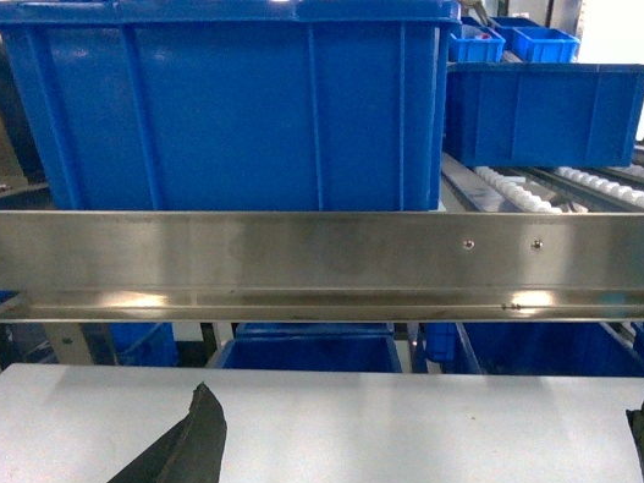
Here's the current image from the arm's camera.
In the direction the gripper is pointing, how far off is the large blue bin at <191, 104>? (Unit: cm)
about 32.7cm
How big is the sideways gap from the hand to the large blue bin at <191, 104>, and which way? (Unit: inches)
left: 6.2in
